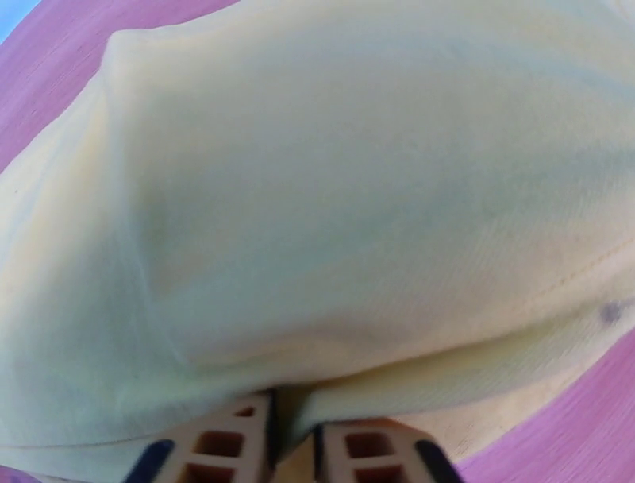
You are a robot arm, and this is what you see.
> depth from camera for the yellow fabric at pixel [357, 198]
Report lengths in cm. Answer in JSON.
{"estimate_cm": 11.7}
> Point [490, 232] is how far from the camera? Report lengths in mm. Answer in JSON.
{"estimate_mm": 105}
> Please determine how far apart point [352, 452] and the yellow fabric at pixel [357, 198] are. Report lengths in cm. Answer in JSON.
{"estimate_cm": 8.3}
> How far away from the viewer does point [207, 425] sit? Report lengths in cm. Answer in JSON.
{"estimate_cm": 6.9}
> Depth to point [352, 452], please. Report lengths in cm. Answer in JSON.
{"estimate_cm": 7.0}
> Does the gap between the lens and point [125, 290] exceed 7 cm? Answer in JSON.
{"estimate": true}
